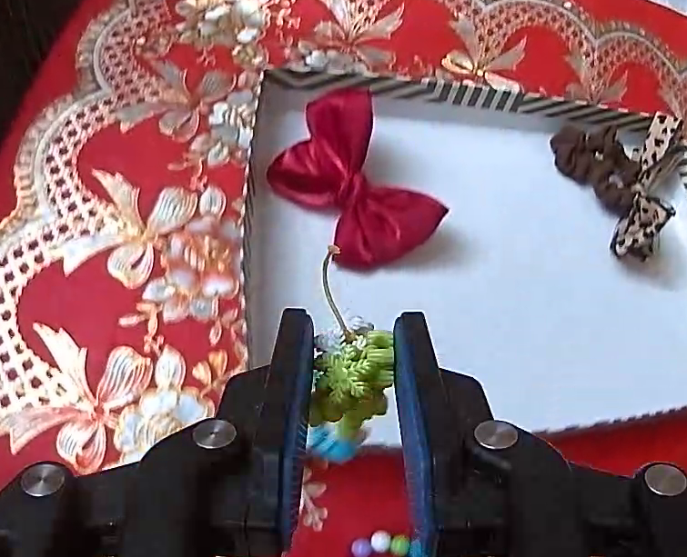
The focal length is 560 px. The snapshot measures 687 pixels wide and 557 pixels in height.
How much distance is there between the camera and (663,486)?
66 millimetres

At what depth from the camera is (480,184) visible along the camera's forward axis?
362 mm

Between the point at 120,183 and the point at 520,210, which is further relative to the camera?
the point at 520,210

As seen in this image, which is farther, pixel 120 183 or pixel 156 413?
pixel 120 183

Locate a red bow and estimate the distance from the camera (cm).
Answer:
(357, 193), 31.7 cm

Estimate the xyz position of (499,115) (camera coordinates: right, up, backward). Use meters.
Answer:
(0.111, 0.114, -0.376)

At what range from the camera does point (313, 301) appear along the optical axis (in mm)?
304

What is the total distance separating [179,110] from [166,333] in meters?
0.155

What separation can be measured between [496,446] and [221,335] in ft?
0.748

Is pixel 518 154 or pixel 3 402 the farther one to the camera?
pixel 518 154

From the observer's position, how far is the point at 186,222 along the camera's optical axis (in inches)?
12.41

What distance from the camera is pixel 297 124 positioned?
355mm

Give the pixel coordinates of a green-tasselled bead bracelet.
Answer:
(351, 384)

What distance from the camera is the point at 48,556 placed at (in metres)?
0.057

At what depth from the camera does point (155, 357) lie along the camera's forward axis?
0.277 metres

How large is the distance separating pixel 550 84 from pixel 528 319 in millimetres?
223

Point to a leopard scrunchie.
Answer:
[631,185]

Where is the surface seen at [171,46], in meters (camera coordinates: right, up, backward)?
(-0.128, 0.167, -0.374)

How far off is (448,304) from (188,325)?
14.4 cm

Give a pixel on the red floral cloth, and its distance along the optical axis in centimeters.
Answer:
(139, 240), 30.4 centimeters

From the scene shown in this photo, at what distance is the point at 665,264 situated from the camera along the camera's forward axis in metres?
0.361
